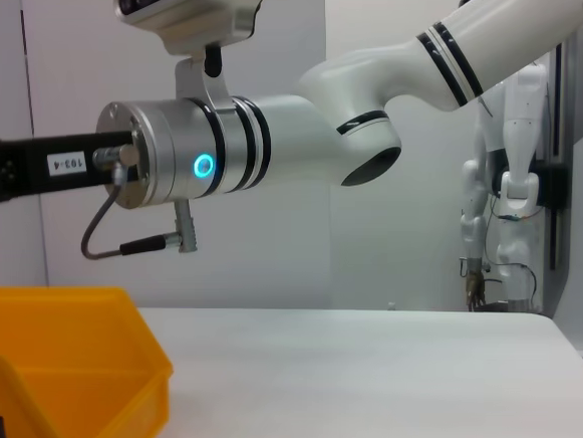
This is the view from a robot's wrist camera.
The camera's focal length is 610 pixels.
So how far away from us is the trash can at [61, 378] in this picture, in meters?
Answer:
0.45 m.
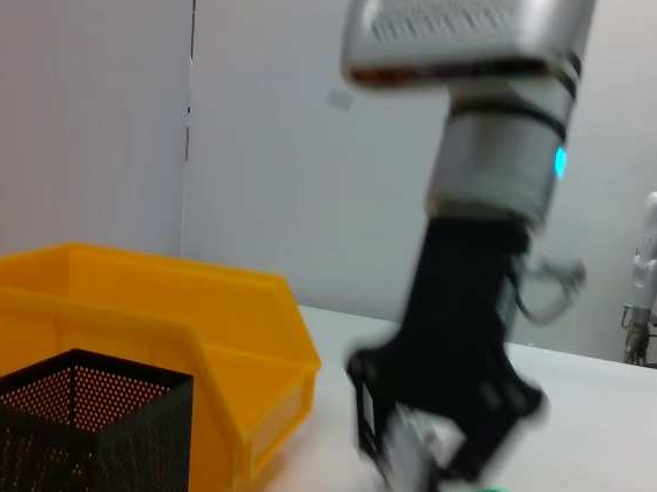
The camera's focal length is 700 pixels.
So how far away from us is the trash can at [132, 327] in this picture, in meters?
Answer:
0.39 m.
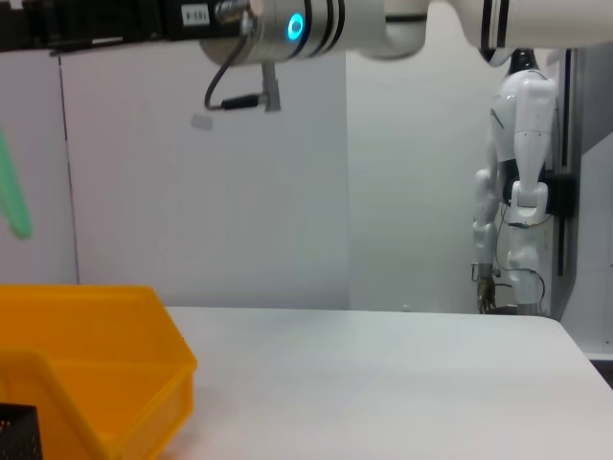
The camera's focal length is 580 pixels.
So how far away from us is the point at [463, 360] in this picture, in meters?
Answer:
0.60 m.
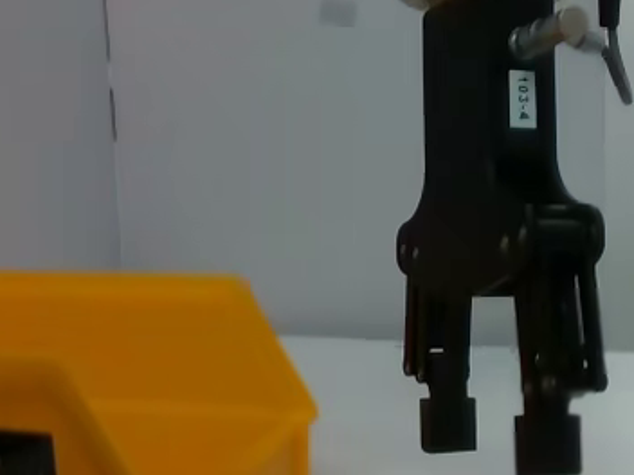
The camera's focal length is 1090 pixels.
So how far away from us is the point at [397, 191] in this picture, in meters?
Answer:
0.85 m.
